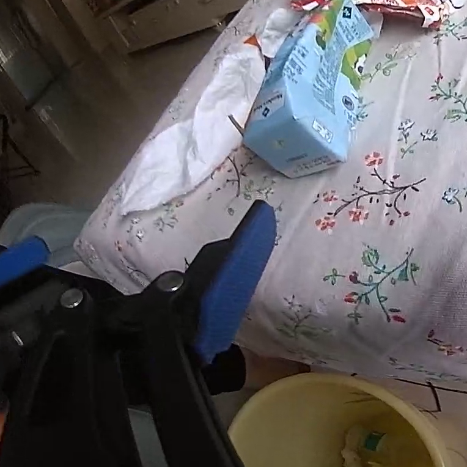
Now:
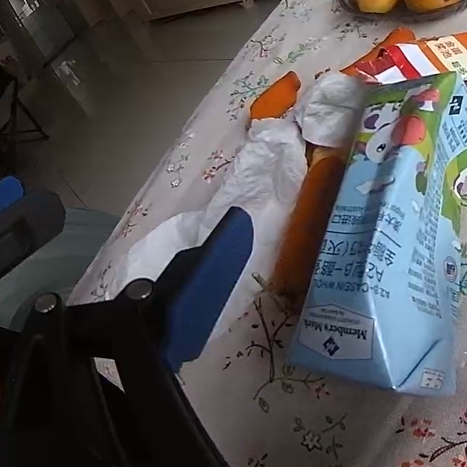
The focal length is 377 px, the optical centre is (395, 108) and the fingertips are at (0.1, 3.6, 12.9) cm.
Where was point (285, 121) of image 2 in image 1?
[251, 45]
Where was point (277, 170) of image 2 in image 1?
[247, 78]
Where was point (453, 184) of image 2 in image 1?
[353, 64]
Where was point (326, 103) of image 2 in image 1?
[275, 29]
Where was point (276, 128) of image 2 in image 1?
[245, 50]
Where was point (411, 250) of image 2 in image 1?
[313, 75]
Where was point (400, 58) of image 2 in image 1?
out of view
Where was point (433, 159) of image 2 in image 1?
[331, 37]
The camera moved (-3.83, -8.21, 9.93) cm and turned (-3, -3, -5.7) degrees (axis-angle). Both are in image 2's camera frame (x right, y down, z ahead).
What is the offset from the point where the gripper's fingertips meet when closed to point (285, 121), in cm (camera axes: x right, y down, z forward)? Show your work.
Match in image 1: (251, 45)
Lens distortion: too large to triangulate
Estimated depth ≈ 18.5 cm
Right of the camera ≈ -5.6 cm
Down from the camera ≈ 0.7 cm
From the fingertips = (right, down, depth) - fingertips = (-5.6, 0.7, 18.5) - (0.1, 3.6, 12.9) = (-5.7, -2.9, 5.6) cm
Would closing now pinch that exact spot? no
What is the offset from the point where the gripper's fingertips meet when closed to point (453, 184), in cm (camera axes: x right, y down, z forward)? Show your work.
Match in image 1: (353, 64)
Lens distortion: small
With the camera's turn undone = (353, 64) rotated by (3, 3, 5.7) degrees = (378, 41)
Parallax in y = 41 - 184 = -143 px
Pixels from centre = 41 - 108 = -67 px
Depth = (focal length · move down - pixels from centre · move ahead) / parallax = (377 · (-8.21) - (-67) · 9.93) / (-143) = (-3095.17 - (-665.31)) / (-143) = -2429.86 / (-143) = 17.0 cm
Right of the camera = (x - centre x) · depth / focal length = (453 - 395) · 17.0 / 377 = 2.6 cm
Down from the camera = (y - centre y) · depth / focal length = (184 - 108) · 17.0 / 377 = 3.4 cm
From the fingertips = (right, down, depth) - fingertips = (2.6, 3.4, 17.0) - (0.1, 3.6, 12.9) = (2.5, -0.2, 4.1) cm
Would closing now pinch that exact spot? no
